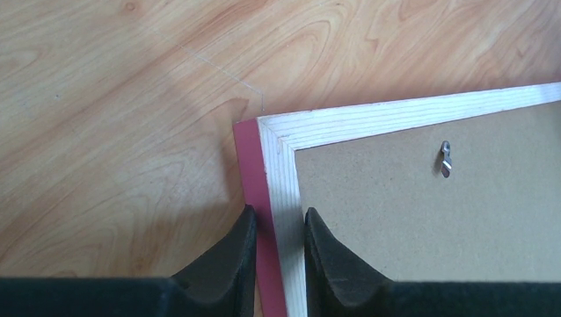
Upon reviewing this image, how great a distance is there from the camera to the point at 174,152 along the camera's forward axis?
13.9 centimetres

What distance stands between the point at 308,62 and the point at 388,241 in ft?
0.313

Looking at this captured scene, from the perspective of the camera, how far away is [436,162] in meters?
0.212

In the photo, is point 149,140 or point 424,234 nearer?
point 149,140

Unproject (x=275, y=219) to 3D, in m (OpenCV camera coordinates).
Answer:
(-0.002, 0.023, 0.142)

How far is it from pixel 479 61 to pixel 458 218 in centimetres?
11.5

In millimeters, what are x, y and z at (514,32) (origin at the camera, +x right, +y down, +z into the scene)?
(183, -99, 292)

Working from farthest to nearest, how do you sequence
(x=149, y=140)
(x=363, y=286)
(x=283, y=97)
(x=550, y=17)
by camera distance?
(x=550, y=17) > (x=283, y=97) > (x=149, y=140) > (x=363, y=286)

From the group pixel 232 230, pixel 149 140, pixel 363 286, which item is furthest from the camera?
pixel 149 140

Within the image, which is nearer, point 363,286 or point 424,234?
point 363,286

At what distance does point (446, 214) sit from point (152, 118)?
0.551 ft

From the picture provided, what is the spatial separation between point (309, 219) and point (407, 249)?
9.3cm

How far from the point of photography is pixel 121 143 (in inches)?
5.08

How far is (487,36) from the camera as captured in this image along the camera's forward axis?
0.269 m

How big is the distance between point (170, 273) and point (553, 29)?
14.94 inches

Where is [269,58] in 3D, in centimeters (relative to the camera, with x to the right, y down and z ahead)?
(-0.5, -4.3, 16.4)

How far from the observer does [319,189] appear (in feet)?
0.539

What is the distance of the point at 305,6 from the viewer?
0.578ft

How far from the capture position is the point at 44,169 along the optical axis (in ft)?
0.381

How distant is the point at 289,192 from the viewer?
14.6 centimetres

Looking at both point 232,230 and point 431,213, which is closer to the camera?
point 232,230

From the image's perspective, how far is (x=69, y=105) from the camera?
0.121 m
